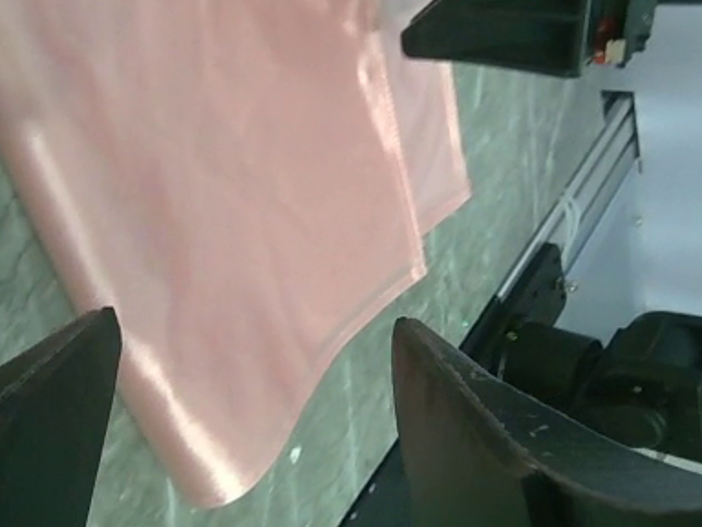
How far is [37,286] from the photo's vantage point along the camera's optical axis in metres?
0.242

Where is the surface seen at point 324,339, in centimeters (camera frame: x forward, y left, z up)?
(37.8, 1.5, -4.0)

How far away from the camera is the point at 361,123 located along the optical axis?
0.370 metres

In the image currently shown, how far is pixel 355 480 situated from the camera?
0.429 m

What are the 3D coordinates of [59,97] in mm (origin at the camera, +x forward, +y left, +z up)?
(235, 100, 57)

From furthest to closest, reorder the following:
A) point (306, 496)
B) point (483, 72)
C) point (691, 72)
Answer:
point (691, 72), point (483, 72), point (306, 496)

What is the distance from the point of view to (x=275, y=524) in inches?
14.77

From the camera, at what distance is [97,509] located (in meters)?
0.280

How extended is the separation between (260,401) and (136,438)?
0.069 m

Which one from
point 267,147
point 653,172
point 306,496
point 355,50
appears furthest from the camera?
point 653,172

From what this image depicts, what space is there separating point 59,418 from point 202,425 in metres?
0.212

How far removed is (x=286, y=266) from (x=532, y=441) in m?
0.265

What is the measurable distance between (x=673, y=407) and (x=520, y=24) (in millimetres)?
258

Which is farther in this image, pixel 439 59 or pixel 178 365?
pixel 439 59

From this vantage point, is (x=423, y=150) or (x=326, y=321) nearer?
(x=326, y=321)

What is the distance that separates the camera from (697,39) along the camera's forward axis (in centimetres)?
61.0

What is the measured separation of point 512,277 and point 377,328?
0.172m

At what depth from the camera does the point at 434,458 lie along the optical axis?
11.0 cm

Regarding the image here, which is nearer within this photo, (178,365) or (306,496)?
(178,365)

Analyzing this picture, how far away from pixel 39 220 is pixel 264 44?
0.127 m

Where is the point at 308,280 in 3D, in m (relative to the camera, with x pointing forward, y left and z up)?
(0.358, 0.022, -0.009)

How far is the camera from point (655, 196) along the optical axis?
2.439 feet

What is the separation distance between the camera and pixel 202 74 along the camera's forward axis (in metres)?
0.282
